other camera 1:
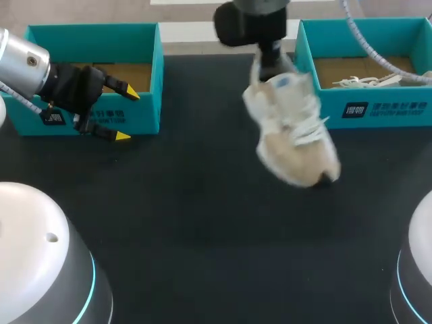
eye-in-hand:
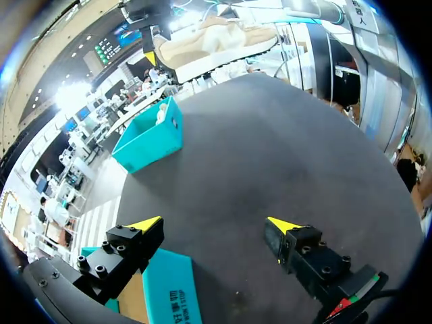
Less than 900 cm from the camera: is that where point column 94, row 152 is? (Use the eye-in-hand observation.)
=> Yes
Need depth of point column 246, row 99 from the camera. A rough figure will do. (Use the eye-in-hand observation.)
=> 65 cm
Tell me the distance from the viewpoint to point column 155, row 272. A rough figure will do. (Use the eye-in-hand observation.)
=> 16 cm
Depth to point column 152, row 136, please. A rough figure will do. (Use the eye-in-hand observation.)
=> 49 cm
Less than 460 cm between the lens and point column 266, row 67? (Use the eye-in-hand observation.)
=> Yes
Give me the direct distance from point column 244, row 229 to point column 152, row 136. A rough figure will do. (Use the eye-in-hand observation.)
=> 44 cm
